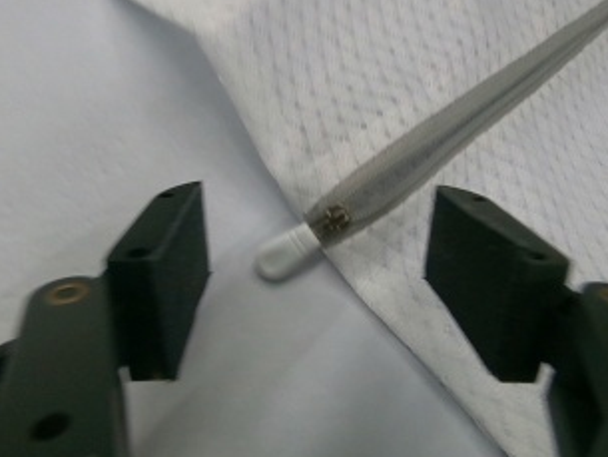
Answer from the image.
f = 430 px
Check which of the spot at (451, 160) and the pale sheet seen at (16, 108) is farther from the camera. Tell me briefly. The spot at (451, 160) is further.
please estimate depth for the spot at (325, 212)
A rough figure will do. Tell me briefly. That's 13 centimetres.
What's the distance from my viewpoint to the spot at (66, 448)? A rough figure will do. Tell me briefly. Its depth is about 5 centimetres.
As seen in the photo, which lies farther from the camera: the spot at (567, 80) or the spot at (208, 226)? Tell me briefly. Probably the spot at (567, 80).
